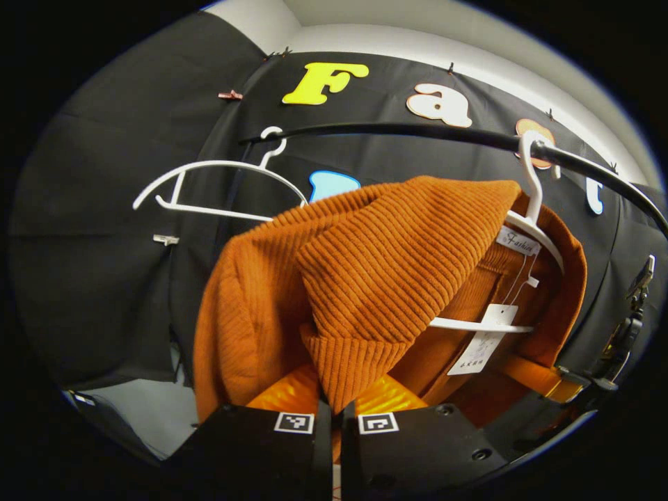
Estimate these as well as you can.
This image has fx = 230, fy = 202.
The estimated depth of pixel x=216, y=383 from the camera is 10 centimetres.
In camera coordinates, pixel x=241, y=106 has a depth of 69 centimetres.
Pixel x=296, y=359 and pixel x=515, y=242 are 17 centimetres apart.
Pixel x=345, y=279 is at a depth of 9 centimetres.
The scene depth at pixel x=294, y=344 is 11 centimetres.
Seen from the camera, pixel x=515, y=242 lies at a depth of 12 centimetres.
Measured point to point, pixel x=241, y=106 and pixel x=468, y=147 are 89 centimetres apart.
